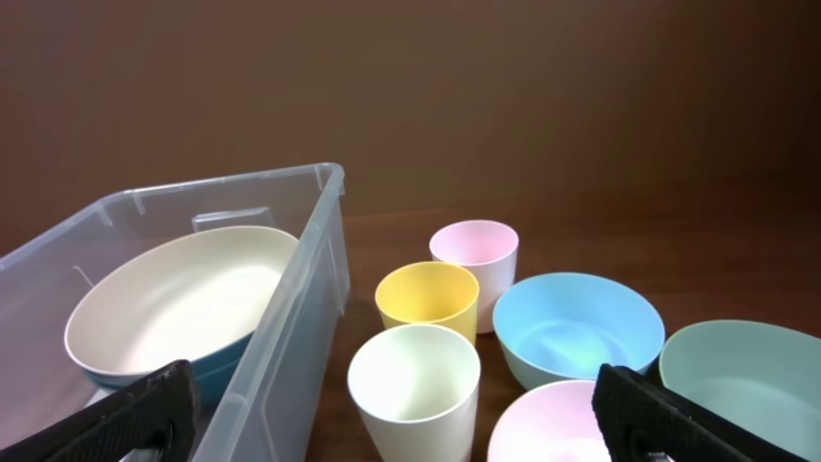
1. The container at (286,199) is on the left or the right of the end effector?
left
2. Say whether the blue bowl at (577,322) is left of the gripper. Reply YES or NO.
NO
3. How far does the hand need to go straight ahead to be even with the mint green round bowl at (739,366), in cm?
15.3 cm
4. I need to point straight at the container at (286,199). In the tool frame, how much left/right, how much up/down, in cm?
left 13.4 cm; down 8.8 cm
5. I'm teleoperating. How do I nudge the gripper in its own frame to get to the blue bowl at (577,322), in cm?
right 14.8 cm; down 15.3 cm; forward 22.5 cm
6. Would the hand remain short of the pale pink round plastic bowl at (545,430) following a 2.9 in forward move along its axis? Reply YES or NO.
YES
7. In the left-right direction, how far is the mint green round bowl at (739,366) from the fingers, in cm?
right 23.2 cm
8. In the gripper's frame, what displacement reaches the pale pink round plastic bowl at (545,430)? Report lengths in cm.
right 8.6 cm; down 15.0 cm; forward 11.1 cm
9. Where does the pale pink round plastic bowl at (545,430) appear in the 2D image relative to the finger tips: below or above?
below
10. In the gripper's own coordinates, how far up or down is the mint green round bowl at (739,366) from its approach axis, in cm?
down 13.6 cm
